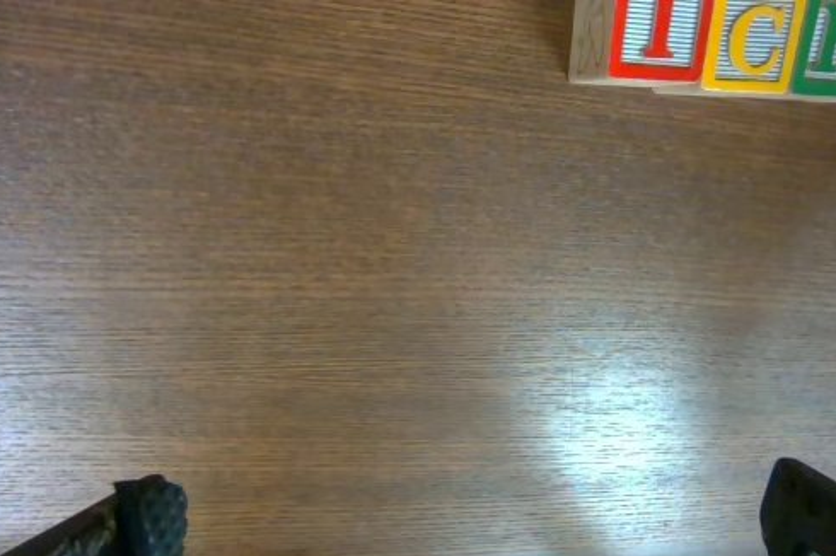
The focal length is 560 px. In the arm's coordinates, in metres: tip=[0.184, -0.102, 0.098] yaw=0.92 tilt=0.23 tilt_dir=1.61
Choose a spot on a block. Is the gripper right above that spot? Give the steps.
Block: pixel (753, 24)
Spot straight below the gripper: (398, 307)
Error right in the picture: about 0.103 m
Error up in the picture: about 0.092 m
Picture right, in the arm's axes = (cos(yaw), sin(yaw)) = (cos(0.92), sin(0.92)) = (0.606, 0.796)
Picture up, in the arm's axes = (-sin(yaw), cos(yaw)) = (-0.796, 0.606)
Move = error right * picture right + error up * picture up = 0.103 * (0.606, 0.796) + 0.092 * (-0.796, 0.606) = (-0.011, 0.138) m
New position = tip + move = (0.184, -0.102) + (-0.011, 0.138) = (0.173, 0.036) m
Distance to move = sqrt((-0.011)^2 + 0.138^2) = 0.138 m
Lined up (within 0.02 m)? 0.138 >= 0.02, so no
